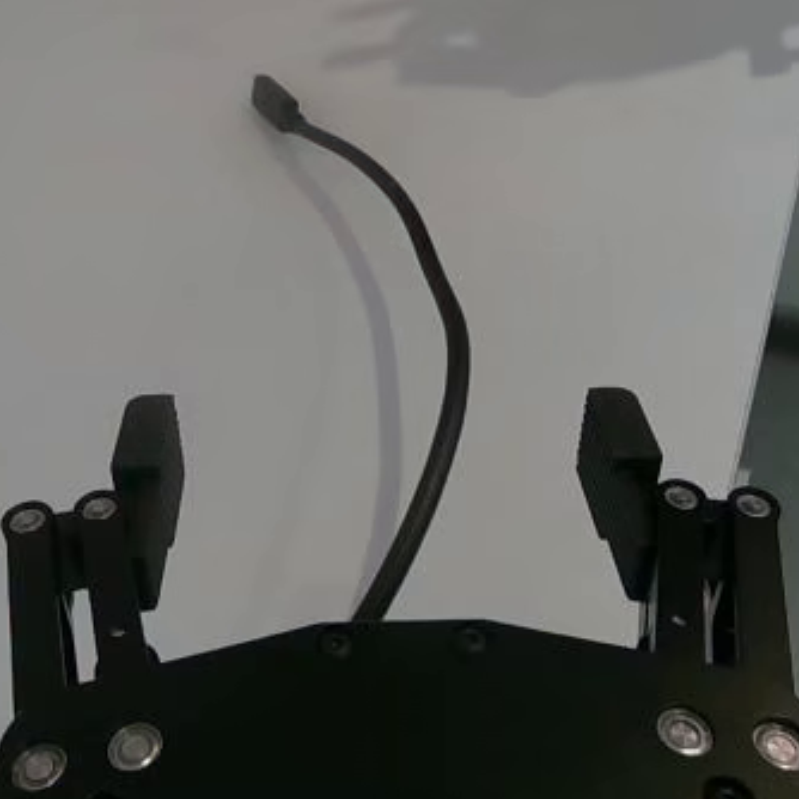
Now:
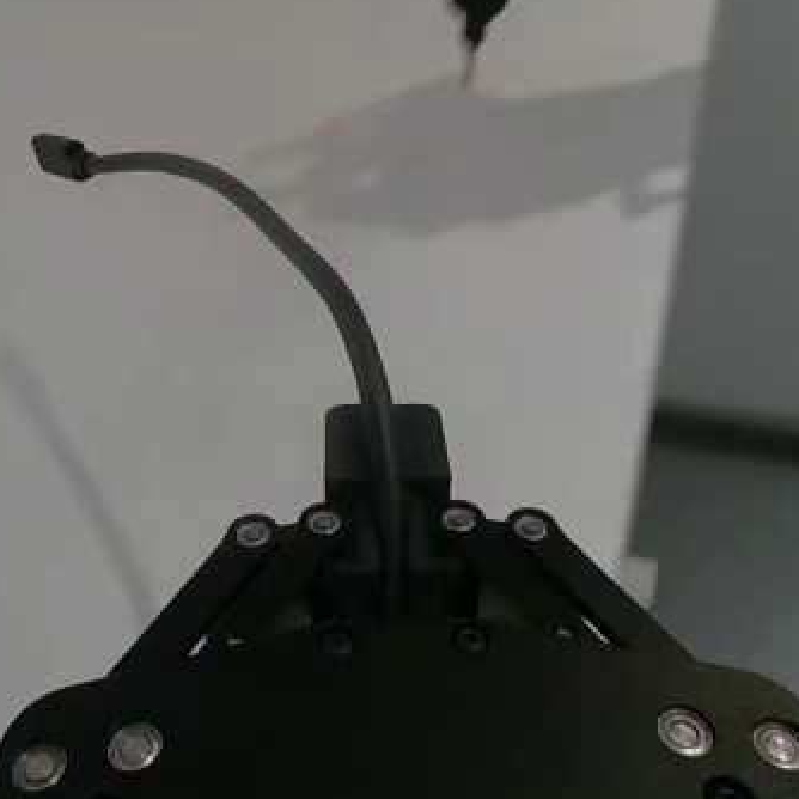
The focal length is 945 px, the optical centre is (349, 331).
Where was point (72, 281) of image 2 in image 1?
[150, 145]
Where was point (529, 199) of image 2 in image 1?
[649, 57]
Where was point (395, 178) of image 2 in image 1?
[498, 35]
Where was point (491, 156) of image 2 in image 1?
[606, 11]
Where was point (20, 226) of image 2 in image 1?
[97, 89]
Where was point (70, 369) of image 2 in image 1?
[147, 236]
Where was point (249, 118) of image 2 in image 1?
out of view
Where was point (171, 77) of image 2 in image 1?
out of view
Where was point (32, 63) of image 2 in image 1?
out of view
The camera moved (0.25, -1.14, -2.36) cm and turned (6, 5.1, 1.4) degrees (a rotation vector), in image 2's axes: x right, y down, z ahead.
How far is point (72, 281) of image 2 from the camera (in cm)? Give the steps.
In image 1: (150, 145)
Lens distortion: small
With the camera's turn undone = (150, 145) rotated by (-6, -5.1, -1.4) degrees = (60, 249)
Disparity in y = 249 − 281 = -32 px
Pixels from centre = 249 − 331 = -82 px
Depth = (focal length × move down − pixels from centre × move ahead) / disparity = (945 × (-1.14) − (-82) × (-2.36)) / (-32) = (-1077.3 − 193.52) / (-32) = -1270.82 / (-32) = 39.7 cm
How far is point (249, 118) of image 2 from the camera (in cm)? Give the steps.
In image 1: out of view, so can't triangulate
Depth by eye ≈ 44.8 cm
